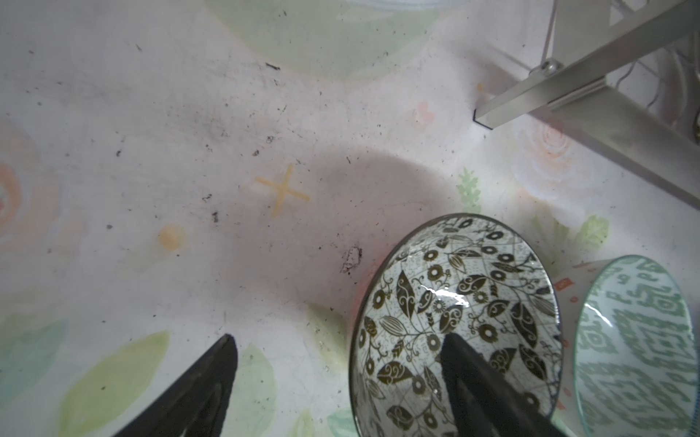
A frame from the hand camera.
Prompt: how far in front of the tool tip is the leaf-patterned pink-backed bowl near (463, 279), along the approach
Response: 6.0 cm

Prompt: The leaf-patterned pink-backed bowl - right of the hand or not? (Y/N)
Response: Y

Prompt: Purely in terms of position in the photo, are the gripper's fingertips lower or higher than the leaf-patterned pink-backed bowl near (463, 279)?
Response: lower

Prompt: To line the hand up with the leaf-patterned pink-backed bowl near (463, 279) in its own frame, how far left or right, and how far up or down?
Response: 8.0 cm to the right, 2.0 cm down

